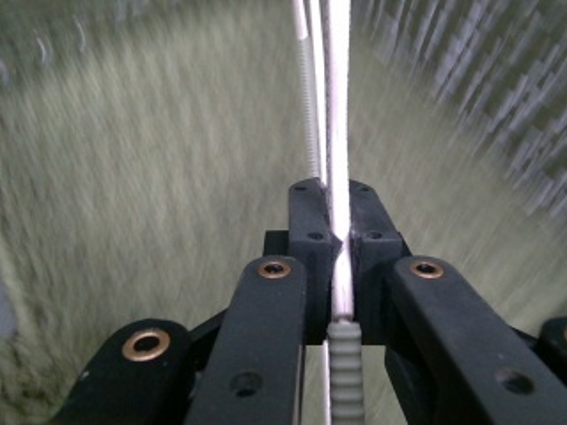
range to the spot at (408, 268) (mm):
76
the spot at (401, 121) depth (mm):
249
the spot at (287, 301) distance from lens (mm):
67
